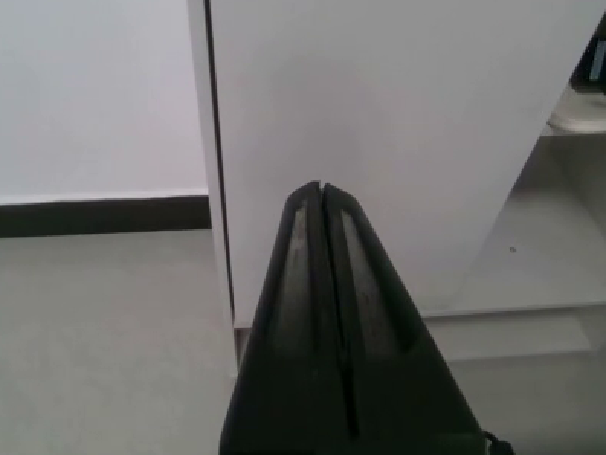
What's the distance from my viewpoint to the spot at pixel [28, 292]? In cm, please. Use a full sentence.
The image puts the spot at pixel [28, 292] at a depth of 69.7 centimetres.

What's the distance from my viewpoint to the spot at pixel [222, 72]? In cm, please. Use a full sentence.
The image puts the spot at pixel [222, 72] at a depth of 30.0 centimetres.

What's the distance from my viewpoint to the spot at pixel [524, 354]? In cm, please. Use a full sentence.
The image puts the spot at pixel [524, 354] at a depth of 70.0 centimetres.

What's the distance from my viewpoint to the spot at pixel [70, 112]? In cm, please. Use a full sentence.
The image puts the spot at pixel [70, 112] at a depth of 61.8 centimetres.

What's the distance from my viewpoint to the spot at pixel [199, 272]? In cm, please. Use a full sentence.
The image puts the spot at pixel [199, 272] at a depth of 73.5 centimetres.

